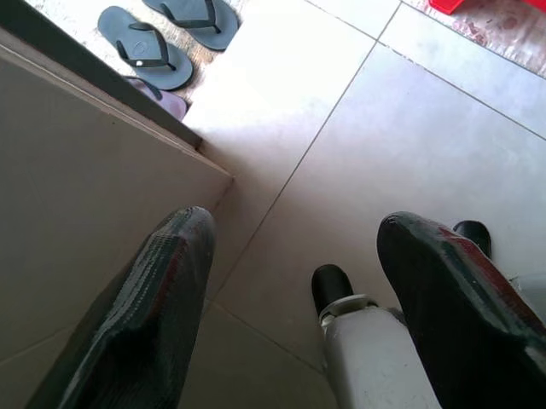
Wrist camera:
Would you say the surface at (336, 109) lies more than 30 cm from where the camera is? yep
From the camera, how far is the surface at (315, 73)? [centimetres] No need to be exact. 66 cm
Estimate the distance between the camera and the surface at (137, 126). [centimetres] No need to be exact. 30 cm
Looking from the camera, how much further away is the surface at (274, 217) than the surface at (442, 261)? [centimetres] No need to be exact. 60 cm
